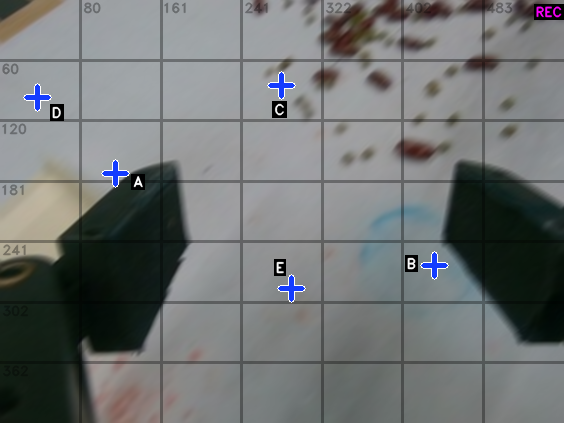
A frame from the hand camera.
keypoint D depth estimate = 28.3 centimeters
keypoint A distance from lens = 22.2 centimeters
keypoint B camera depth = 15.3 centimeters
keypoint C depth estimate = 23.4 centimeters
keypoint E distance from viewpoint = 16.2 centimeters
